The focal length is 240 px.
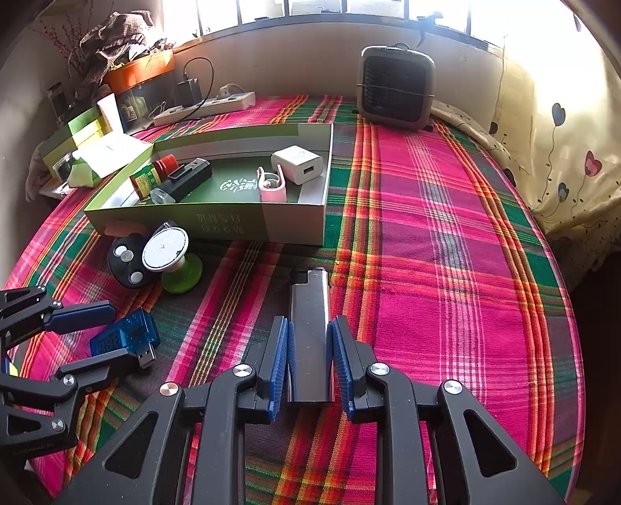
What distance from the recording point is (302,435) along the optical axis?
9.1cm

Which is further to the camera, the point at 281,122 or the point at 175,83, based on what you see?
the point at 175,83

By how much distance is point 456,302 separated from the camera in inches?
5.22

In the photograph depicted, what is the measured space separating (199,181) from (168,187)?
1.42 inches

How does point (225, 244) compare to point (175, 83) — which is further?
point (175, 83)

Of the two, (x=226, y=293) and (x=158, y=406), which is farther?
(x=226, y=293)

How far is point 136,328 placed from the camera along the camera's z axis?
0.12 metres

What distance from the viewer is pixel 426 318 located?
0.13 m

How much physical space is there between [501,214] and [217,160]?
32.6 cm

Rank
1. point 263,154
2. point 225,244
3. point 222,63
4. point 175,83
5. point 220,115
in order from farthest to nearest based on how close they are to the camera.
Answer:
point 175,83 > point 222,63 > point 220,115 > point 263,154 > point 225,244

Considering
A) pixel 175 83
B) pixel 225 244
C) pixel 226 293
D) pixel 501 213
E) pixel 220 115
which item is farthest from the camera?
pixel 175 83

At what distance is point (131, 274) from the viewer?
0.14 metres

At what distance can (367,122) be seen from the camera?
1.134 feet

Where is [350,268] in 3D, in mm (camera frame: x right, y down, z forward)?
(25, 10, 154)

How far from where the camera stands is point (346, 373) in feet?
0.25

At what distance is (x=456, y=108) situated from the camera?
402 millimetres

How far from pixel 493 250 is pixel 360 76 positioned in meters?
0.31

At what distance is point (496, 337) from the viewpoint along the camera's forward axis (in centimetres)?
11.4

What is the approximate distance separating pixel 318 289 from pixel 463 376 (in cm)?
9.9

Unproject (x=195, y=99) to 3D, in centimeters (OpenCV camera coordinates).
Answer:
(-26.7, -36.1, 44.1)

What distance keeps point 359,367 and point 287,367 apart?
0.04 meters

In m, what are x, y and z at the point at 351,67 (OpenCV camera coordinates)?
(0.096, -0.429, 0.439)

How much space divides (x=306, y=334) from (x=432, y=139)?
1.139 ft
